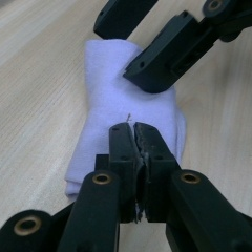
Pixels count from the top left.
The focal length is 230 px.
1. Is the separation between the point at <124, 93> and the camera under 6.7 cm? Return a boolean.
False
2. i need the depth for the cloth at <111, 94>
~11.0 cm.
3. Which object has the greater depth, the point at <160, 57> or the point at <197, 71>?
The point at <197, 71>.
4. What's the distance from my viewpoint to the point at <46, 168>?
~12.0 cm.
